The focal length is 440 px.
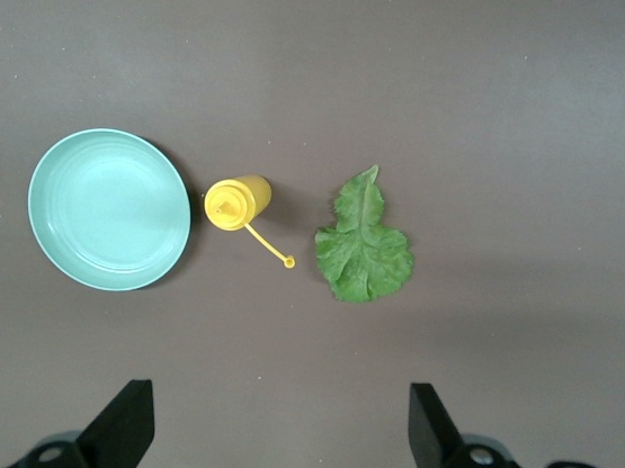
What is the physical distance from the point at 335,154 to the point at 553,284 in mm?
324

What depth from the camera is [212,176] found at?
54.0 centimetres

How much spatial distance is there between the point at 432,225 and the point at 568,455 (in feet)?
1.254

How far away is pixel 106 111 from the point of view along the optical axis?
1.735 ft

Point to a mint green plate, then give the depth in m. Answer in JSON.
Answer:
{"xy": [109, 209], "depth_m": 0.545}

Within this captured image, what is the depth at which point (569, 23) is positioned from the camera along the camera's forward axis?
493 mm

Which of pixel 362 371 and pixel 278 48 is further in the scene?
pixel 362 371

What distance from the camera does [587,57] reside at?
50.0 cm

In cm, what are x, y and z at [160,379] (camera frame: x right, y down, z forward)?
(-20.8, 20.0, 59.6)

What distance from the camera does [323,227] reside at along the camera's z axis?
547 mm

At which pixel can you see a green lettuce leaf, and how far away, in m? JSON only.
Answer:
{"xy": [364, 249], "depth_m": 0.541}

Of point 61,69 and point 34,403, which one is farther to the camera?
point 34,403

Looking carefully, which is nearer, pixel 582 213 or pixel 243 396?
pixel 582 213

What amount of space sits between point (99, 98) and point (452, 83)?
0.423 metres

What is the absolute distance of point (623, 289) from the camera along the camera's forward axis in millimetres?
549

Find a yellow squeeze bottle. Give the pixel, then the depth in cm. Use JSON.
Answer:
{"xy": [237, 203], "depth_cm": 39.4}

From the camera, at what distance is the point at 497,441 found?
59.7cm

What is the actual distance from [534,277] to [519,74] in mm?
249

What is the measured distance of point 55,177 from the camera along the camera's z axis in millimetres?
532

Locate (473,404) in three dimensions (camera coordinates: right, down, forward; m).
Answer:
(0.219, 0.232, 0.587)
